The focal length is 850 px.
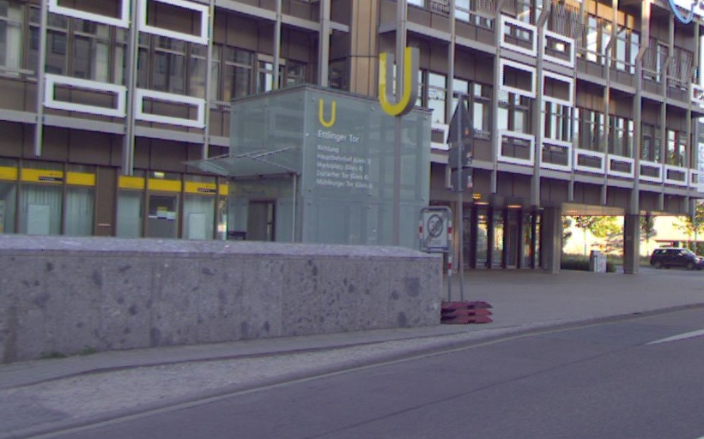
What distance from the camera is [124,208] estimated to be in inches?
992

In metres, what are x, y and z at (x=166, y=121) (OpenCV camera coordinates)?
(-5.53, -2.83, 25.38)

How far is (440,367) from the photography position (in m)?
8.64

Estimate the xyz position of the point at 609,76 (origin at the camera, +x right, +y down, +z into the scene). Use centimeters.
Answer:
(1101, -586, 3595)

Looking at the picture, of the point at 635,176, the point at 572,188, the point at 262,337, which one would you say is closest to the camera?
the point at 262,337

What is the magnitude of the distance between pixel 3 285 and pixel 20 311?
1.09 feet

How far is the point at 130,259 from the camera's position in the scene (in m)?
9.61

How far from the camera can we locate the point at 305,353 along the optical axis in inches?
378

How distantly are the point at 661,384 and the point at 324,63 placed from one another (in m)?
23.5

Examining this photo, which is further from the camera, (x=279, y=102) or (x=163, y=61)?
(x=163, y=61)

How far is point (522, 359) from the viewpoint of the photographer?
30.2 ft

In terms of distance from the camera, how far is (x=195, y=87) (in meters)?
27.7

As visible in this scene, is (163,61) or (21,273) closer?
(21,273)

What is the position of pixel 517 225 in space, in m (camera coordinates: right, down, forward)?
(8.79, 0.35, 44.79)

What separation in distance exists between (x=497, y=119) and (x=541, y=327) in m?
21.9

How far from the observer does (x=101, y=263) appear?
9.40m

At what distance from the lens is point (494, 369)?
8.56m

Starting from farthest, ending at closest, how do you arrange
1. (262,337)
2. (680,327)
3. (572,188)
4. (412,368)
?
(572,188) > (680,327) > (262,337) > (412,368)

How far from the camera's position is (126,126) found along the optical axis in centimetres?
2335

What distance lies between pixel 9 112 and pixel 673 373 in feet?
58.6

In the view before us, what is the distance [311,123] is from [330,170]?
1011mm

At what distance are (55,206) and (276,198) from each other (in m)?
9.24

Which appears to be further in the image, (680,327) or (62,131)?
(62,131)
